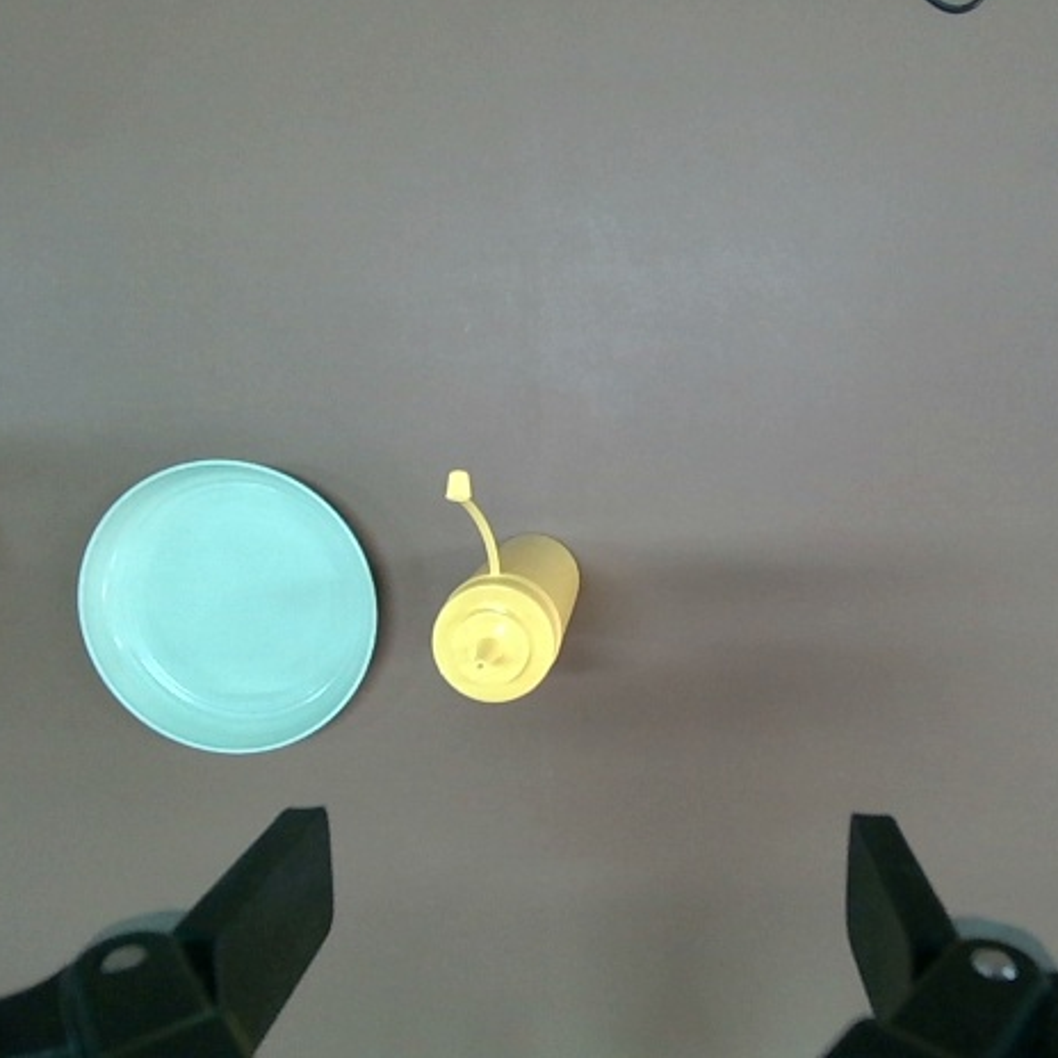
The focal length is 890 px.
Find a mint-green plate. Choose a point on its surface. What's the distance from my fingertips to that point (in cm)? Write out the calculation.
Where the fingertips would meet: at (597, 836), depth ≈ 16.4 cm
Mint-green plate: at (226, 591), depth ≈ 59.4 cm
Ahead = object depth - fingertip depth = 59.4 - 16.4 = 43.0 cm
Right of the fingertips ≈ -27.9 cm
Down from the fingertips ≈ -0.8 cm
Total distance = sqrt(ahead^2 + right^2 + down^2) = sqrt(43.0^2 + (-27.9)^2 + (-0.8)^2) = 51.3 cm
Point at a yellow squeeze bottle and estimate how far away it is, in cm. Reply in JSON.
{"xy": [500, 625], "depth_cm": 43.1}
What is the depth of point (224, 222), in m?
0.573
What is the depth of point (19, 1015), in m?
0.103
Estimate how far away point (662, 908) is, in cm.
62.9
